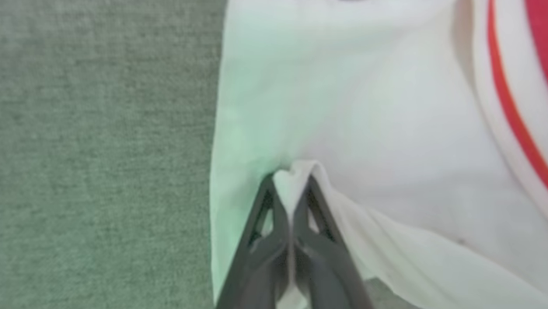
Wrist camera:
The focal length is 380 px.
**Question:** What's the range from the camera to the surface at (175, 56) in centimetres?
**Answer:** 7.6

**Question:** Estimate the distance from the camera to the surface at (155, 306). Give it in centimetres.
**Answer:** 10.1

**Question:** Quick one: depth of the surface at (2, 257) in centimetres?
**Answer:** 9.1

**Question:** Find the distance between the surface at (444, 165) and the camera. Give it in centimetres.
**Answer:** 9.4

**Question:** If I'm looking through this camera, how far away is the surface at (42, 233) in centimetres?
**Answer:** 8.9

